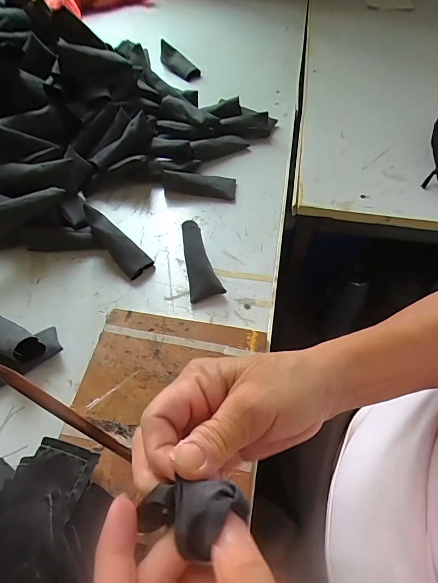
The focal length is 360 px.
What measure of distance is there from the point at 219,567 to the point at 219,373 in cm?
8.5

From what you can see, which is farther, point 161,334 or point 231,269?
point 231,269

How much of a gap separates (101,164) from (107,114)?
3.74 inches

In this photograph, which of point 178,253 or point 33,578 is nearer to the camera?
point 33,578

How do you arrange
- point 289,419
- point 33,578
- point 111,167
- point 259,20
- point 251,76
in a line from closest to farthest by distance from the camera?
point 289,419 → point 33,578 → point 111,167 → point 259,20 → point 251,76

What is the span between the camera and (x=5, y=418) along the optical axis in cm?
35.2

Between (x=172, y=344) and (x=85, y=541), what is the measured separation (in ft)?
0.59

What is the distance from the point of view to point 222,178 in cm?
53.6

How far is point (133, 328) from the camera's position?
15.52 inches

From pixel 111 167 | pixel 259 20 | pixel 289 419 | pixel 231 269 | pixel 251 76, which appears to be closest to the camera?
pixel 289 419

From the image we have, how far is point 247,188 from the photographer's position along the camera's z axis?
0.53 metres

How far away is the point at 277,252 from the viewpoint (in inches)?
18.35

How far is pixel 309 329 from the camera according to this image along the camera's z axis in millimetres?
1002

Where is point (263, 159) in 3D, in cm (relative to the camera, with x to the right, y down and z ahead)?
(7.1, -21.2, 57.5)

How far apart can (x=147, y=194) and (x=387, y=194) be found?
0.35 metres

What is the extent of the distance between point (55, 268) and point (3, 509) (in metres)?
0.27

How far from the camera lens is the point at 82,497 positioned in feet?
0.94

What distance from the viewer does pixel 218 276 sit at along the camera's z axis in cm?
44.9

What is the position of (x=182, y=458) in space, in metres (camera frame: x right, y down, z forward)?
(-0.017, 0.078, 0.167)

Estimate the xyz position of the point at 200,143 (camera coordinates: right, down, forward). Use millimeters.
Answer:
(-28, -224, 545)

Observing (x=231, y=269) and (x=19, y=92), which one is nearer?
(x=231, y=269)

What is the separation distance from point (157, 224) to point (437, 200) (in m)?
0.40

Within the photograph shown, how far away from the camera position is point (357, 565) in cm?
26.2
